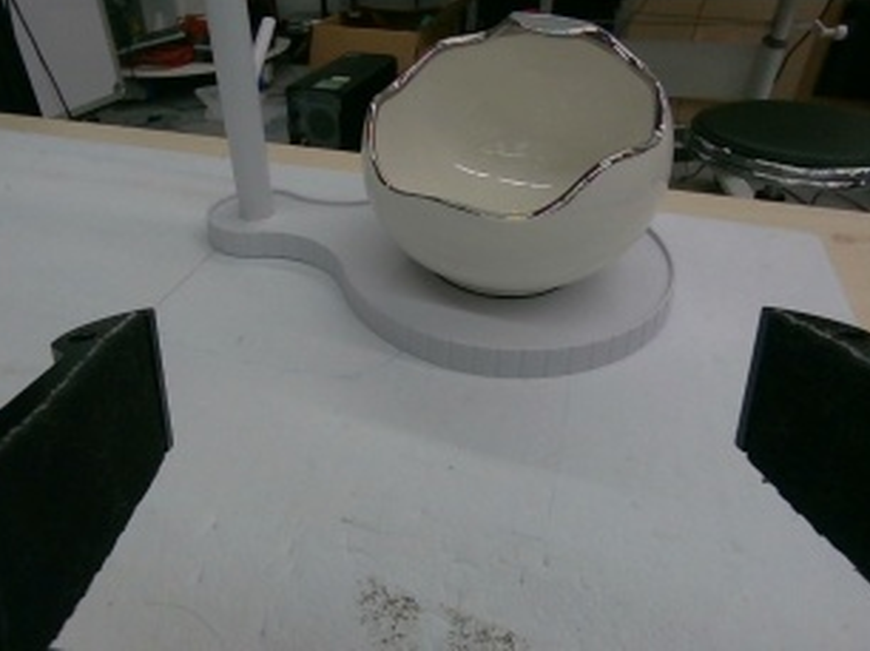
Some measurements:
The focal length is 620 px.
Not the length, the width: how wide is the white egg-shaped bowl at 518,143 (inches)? 4.9 inches
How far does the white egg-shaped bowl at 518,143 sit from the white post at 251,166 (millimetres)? 143 millimetres
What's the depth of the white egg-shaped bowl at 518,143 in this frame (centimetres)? 31.5 centimetres
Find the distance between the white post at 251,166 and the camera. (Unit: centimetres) 33.7 centimetres
